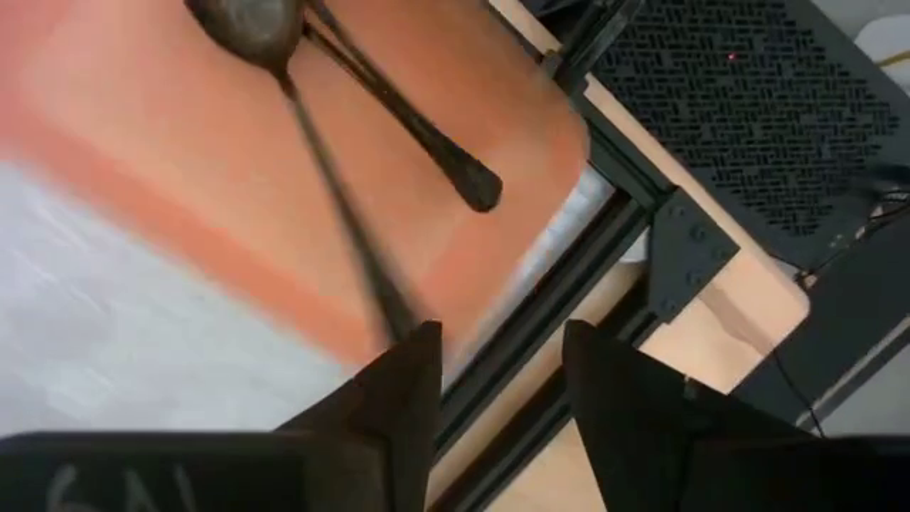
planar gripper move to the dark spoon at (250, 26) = 93 mm left and 79 mm up.
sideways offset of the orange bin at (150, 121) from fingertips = 149 mm left.
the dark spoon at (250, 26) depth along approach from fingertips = 108 mm.
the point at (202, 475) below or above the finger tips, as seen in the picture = Below.
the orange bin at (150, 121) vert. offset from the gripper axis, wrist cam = 42 mm up.
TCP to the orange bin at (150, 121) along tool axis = 117 mm.
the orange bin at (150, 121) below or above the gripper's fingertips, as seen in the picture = Above.
